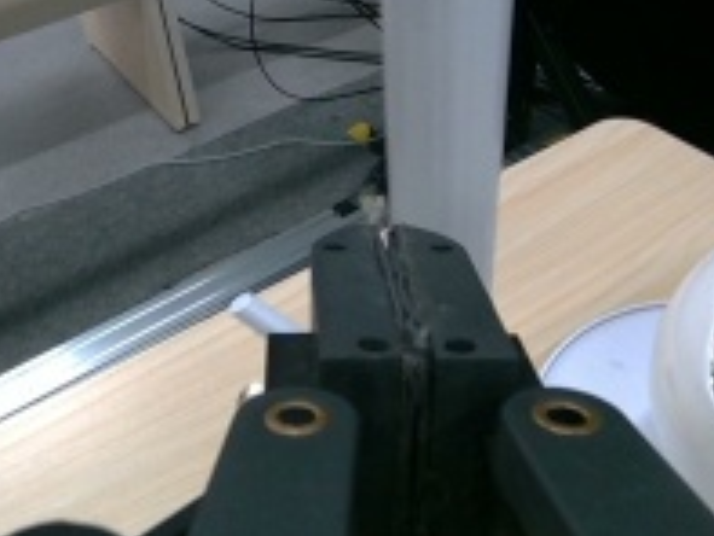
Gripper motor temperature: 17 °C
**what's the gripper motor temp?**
The gripper motor is at 17 °C.

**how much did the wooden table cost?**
Can't tell the table's price from a photo.

**Measure how far the post located at (443,110) and the point at (63,204) are from each other. Give it in cm. Digits only.**
149.7

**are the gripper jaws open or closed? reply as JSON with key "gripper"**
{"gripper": "closed"}

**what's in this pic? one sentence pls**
A dark robot gripper is over a light wood-grain tabletop with a pale upright post ahead of it, white round items to the right, and cables on the floor behind.

**Depth of the post located at (443,110) from the viewer in cm? Digits only.**
12.8

